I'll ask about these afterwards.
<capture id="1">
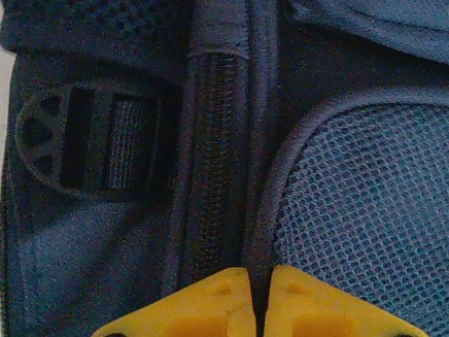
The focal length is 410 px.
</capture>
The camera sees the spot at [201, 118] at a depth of 96 millimetres.
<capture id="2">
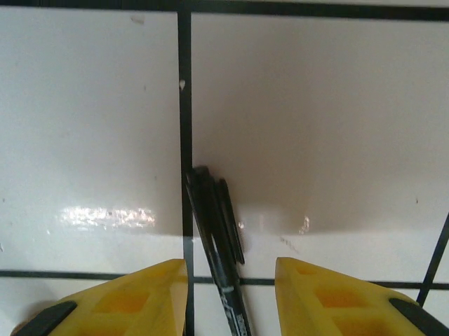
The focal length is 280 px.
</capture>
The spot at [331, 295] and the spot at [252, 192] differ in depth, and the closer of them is the spot at [331, 295].
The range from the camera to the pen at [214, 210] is 99 millimetres.
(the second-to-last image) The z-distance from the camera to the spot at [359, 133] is 95 millimetres.
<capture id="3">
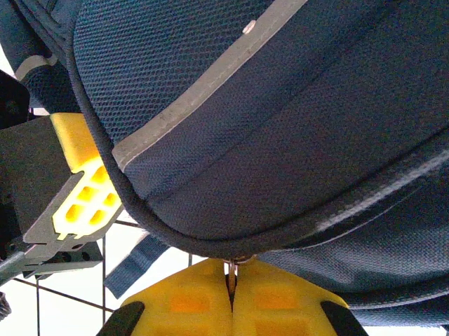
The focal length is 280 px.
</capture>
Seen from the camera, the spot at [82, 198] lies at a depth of 131 millimetres.
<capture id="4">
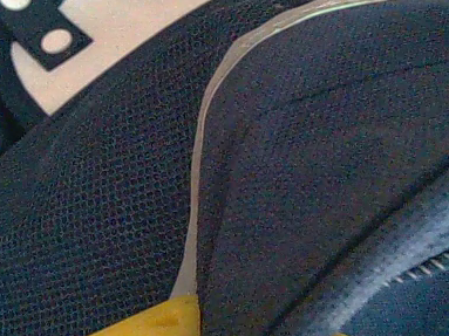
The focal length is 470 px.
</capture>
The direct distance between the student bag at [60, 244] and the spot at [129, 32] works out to 114 millimetres.
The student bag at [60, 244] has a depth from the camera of 127 millimetres.
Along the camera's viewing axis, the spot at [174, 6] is 208 millimetres out.
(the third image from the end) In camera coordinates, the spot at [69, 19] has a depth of 81 millimetres.
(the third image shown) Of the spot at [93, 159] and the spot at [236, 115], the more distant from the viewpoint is the spot at [93, 159].
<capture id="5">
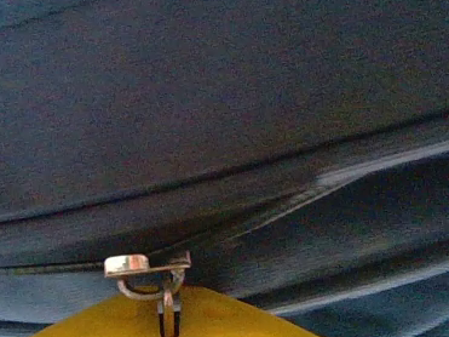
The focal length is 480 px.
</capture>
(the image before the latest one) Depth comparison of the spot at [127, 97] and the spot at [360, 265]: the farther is the spot at [127, 97].
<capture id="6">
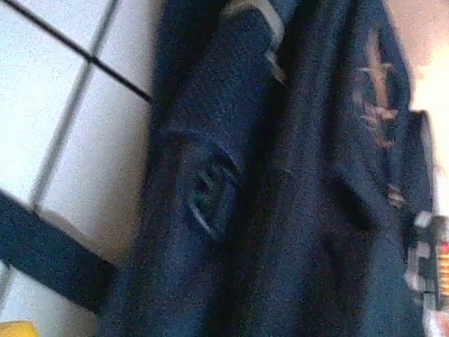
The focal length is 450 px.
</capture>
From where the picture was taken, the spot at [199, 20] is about 259 millimetres away.
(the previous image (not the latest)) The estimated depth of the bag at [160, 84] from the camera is 75 millimetres.
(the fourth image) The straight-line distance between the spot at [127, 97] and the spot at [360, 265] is 106 millimetres.
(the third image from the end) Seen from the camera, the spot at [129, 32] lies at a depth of 206 millimetres.
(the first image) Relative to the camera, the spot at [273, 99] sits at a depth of 97 millimetres.
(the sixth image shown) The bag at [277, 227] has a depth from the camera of 202 millimetres.
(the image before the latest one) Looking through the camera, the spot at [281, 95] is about 78 millimetres away.
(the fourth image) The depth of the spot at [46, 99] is 199 millimetres.
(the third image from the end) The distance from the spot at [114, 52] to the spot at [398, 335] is 157 millimetres.
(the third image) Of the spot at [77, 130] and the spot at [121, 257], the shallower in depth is the spot at [77, 130].
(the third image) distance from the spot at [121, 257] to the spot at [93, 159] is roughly 189 millimetres
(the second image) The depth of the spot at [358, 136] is 93 millimetres.
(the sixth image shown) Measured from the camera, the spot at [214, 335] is 192 millimetres away.
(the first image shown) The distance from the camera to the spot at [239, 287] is 81 millimetres.
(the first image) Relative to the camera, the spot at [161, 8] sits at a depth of 102 millimetres.
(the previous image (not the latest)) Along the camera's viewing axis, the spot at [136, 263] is 80 millimetres out.
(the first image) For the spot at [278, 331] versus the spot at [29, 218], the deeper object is the spot at [29, 218].
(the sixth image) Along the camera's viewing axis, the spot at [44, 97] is 206 millimetres out.
